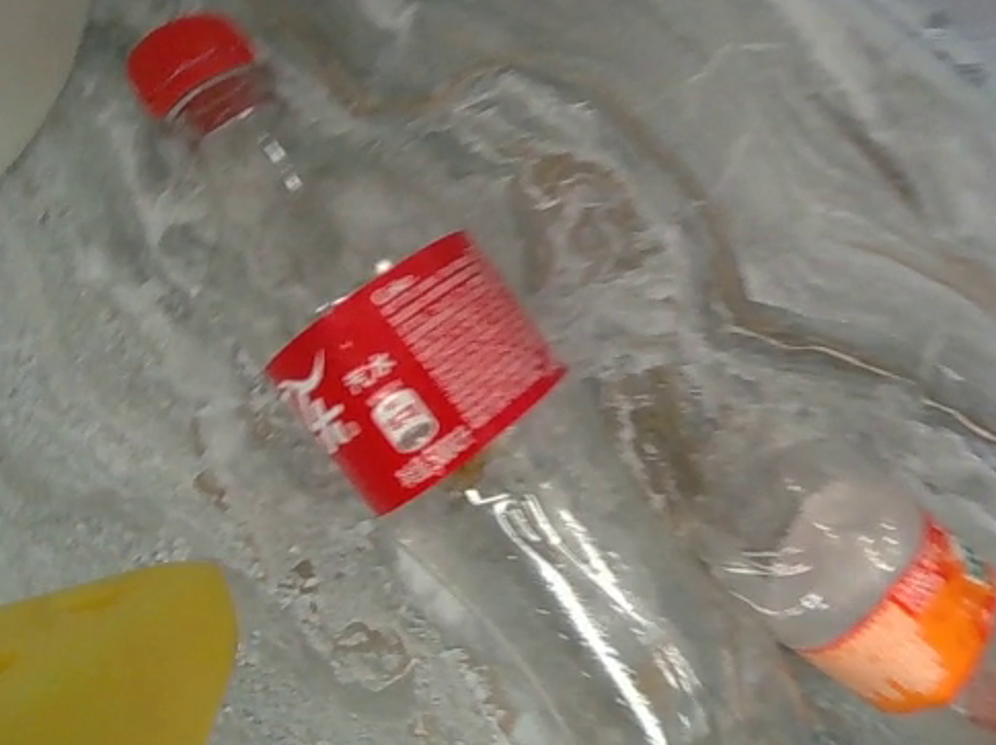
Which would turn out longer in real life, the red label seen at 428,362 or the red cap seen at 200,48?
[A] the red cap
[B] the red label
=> B
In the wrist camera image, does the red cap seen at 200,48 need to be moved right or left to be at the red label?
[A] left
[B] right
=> B
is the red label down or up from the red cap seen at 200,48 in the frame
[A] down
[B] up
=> A
